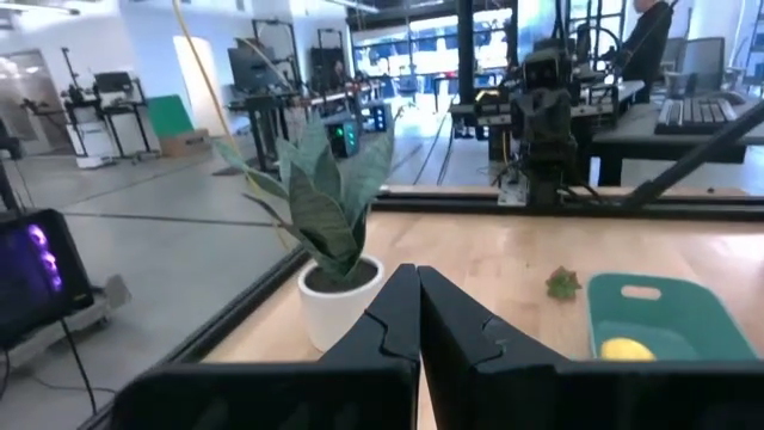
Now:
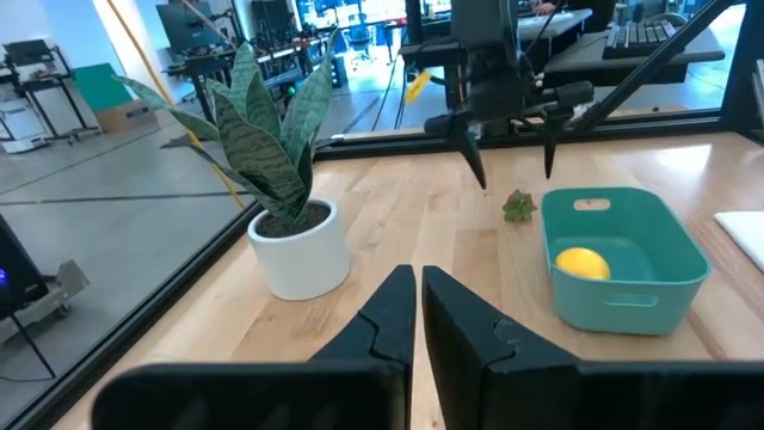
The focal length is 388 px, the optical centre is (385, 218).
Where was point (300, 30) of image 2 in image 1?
[352, 76]
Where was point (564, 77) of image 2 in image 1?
[613, 149]
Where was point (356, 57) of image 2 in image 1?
[403, 105]
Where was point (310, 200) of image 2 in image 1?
[360, 259]
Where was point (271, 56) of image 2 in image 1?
[324, 99]
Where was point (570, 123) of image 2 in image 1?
[619, 198]
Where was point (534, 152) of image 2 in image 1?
[579, 224]
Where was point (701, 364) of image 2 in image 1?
on the gripper
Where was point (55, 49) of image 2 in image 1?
[136, 80]
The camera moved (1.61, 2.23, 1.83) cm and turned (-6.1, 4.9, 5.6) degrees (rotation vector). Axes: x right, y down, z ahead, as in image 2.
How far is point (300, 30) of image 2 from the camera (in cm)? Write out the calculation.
In image 1: (352, 76)
Lens distortion: small
Corrected for the turn = (352, 76) rotated by (6.1, -4.9, -5.6) degrees = (299, 31)
Shift in x = 299 - 300 = -1 px, too small to triangulate
Depth ~ 453.7 cm
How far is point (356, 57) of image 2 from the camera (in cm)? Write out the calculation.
In image 1: (403, 105)
Lens distortion: small
Corrected for the turn = (403, 105) rotated by (6.1, -4.9, -5.6) degrees = (356, 59)
Shift in y = 59 - 57 = 2 px, too small to triangulate
Depth ~ 475.8 cm
